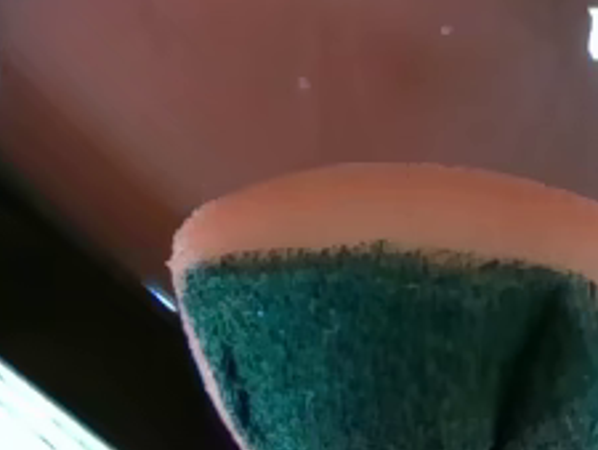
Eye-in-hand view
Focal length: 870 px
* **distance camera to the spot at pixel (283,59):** 6.4 in
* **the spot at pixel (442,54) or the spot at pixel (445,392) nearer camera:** the spot at pixel (445,392)
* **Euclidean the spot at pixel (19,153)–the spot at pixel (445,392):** 5.0 in
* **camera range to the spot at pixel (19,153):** 7.0 in
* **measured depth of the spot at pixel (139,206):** 7.0 in
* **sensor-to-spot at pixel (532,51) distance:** 6.1 in
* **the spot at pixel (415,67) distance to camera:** 6.3 in
